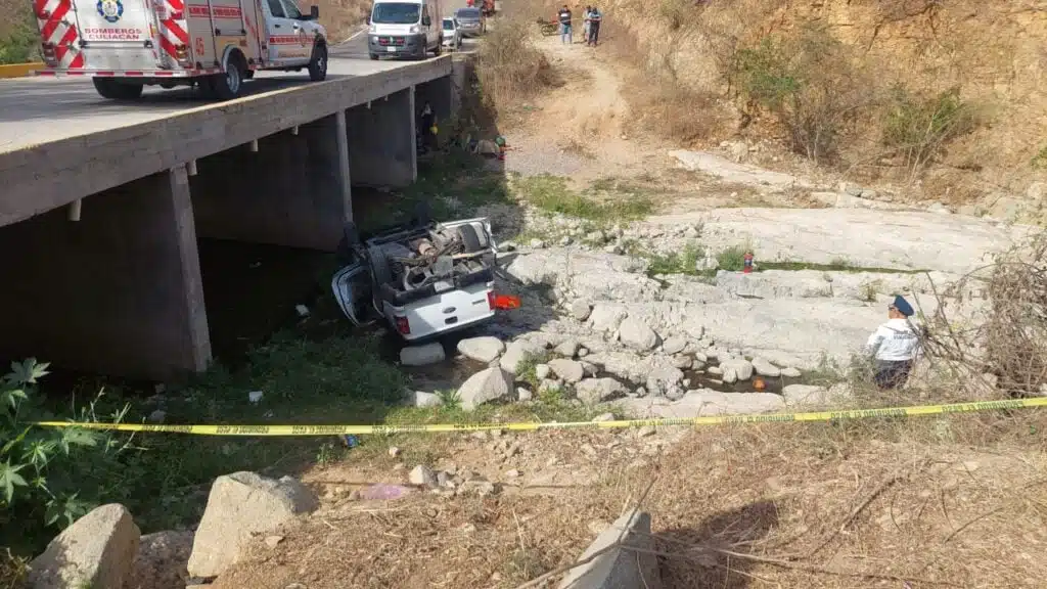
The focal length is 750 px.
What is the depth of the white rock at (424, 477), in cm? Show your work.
Edge pixels: (407, 476), (437, 476)
True size ≈ 27.3 cm
Apparent size = 437 − 407 = 30 px
Depth = focal length × true size ÷ apparent size = 750 × 27.3 ÷ 30 = 682.5 cm
